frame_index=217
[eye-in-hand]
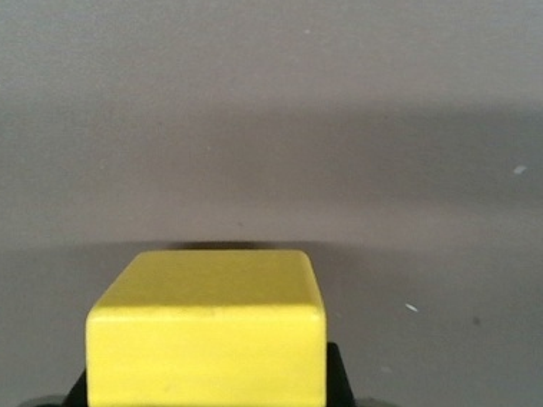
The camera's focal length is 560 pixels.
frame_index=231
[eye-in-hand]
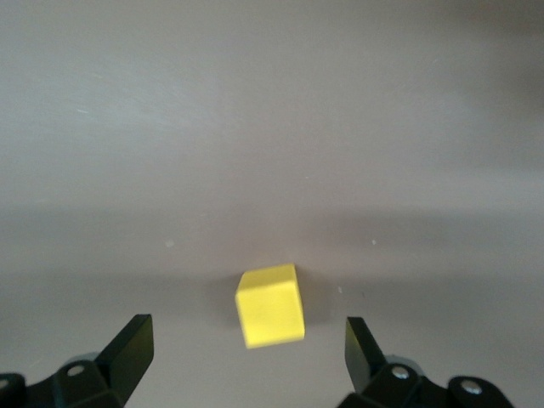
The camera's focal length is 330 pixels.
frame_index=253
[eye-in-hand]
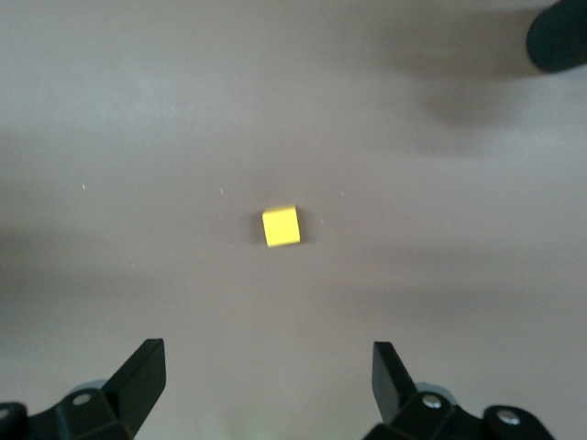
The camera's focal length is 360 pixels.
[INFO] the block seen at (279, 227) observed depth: 525 millimeters.
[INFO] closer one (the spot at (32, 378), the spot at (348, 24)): The spot at (348, 24).
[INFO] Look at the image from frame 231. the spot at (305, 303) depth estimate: 313 millimeters.
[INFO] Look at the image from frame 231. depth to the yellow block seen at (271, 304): 267 millimeters.
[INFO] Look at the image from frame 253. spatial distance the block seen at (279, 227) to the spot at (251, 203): 71 millimeters.
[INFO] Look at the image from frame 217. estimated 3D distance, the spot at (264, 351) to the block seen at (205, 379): 14 millimeters.
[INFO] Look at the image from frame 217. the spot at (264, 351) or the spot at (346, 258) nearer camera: The spot at (264, 351).
